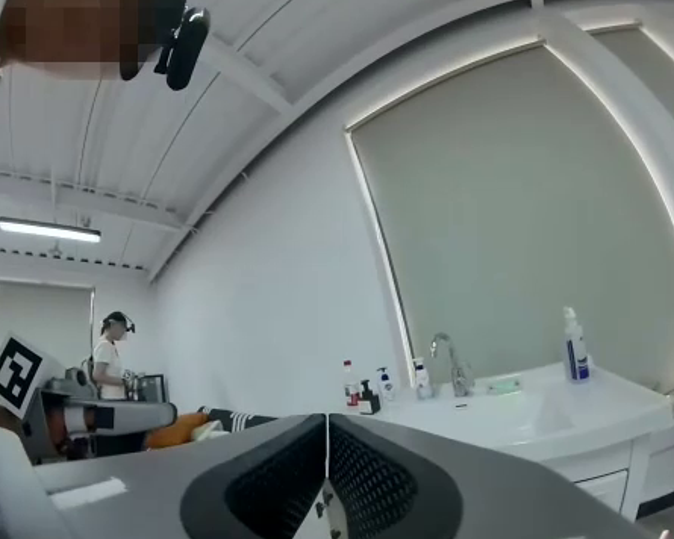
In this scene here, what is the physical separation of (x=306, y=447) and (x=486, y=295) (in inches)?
42.41

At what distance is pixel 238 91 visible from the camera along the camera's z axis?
1.343 metres

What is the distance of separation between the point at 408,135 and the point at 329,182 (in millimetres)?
554

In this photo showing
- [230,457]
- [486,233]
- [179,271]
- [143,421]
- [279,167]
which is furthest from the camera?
[179,271]

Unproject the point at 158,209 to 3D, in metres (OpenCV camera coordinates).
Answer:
(-1.954, -0.711, 2.119)

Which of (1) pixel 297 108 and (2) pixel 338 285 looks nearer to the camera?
(2) pixel 338 285

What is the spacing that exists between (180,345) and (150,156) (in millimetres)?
2088

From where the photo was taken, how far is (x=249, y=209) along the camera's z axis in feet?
5.931

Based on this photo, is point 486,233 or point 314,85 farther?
point 314,85

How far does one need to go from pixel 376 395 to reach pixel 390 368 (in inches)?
5.24

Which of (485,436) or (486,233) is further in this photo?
(486,233)

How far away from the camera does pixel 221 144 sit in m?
1.715

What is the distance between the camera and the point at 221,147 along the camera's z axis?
174.6 cm

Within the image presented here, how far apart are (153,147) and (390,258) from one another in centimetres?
206.7

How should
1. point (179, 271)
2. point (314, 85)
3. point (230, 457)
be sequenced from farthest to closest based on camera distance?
point (179, 271), point (314, 85), point (230, 457)

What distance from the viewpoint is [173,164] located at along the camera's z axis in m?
1.724

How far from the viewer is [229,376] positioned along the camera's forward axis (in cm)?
167.6

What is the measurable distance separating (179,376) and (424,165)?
10.847ft

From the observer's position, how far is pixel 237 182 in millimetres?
1997

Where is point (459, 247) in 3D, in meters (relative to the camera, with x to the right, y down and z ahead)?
(0.580, -0.113, 1.022)

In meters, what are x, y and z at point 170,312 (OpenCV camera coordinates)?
(-2.264, 0.540, 2.636)

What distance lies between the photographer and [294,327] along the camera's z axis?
1344 millimetres

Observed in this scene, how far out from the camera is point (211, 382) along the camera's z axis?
184.4cm
